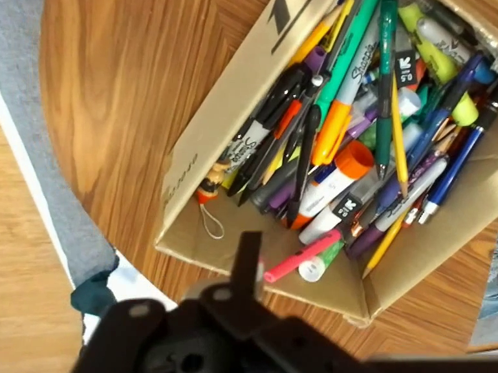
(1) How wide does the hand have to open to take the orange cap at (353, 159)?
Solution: About 2.8 cm.
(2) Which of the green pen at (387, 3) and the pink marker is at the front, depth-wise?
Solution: The closer one is the green pen.
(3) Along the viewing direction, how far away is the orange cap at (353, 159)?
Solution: Maybe 36.7 cm.
